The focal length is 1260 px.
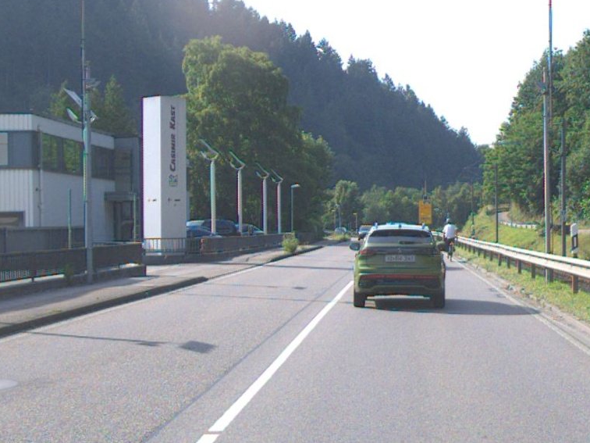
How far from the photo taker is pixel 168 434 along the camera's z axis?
370 inches

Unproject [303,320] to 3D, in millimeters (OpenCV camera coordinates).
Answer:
(130, 1493, 20021)

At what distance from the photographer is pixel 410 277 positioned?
22.2 meters

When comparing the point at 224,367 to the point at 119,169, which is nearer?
the point at 224,367

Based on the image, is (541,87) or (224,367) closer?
(224,367)

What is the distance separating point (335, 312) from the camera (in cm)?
2208

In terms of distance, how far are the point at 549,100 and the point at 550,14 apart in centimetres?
190

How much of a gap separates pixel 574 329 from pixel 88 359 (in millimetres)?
7803

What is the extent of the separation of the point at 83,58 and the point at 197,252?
2050 cm

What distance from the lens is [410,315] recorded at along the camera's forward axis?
835 inches

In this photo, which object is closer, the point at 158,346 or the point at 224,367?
the point at 224,367

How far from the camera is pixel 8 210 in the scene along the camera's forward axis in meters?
55.9

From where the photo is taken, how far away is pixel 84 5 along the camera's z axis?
29.8 metres

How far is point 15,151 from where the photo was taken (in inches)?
2197

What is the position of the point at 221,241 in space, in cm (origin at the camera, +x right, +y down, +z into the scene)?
(-297, 76, 5230)

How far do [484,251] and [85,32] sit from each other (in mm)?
26158

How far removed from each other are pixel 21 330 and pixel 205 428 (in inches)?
373

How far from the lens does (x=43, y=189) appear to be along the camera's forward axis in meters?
56.8

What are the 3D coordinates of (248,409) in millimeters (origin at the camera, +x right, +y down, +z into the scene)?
(-380, 1480, 10578)

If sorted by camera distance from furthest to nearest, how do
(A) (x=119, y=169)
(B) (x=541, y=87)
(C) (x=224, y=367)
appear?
(A) (x=119, y=169)
(B) (x=541, y=87)
(C) (x=224, y=367)

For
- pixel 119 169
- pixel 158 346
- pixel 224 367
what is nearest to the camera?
pixel 224 367

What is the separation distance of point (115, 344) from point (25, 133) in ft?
134

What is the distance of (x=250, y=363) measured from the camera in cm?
1396
